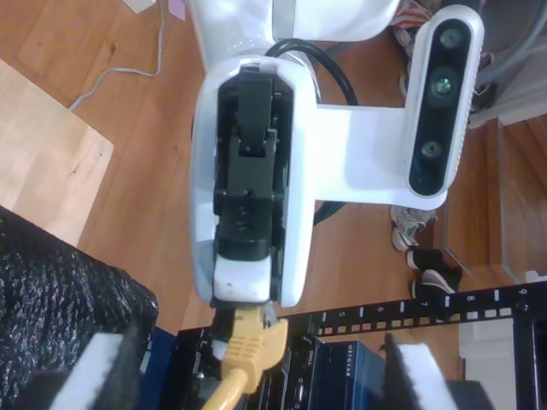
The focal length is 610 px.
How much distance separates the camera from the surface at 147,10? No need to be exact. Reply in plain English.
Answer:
Around 2.2m.
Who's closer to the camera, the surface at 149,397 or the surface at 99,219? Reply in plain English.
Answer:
The surface at 149,397.
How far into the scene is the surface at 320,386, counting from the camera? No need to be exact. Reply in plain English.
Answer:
Looks like 0.6m.
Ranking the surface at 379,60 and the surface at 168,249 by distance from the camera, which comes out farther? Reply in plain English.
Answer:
The farther one is the surface at 379,60.
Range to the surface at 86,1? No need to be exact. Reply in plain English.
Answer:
Estimated at 2.0m.
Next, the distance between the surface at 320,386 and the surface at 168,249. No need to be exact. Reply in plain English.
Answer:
I'd say 1.5m.
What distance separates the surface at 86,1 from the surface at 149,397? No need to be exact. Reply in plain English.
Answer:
Straight line: 1.6m.
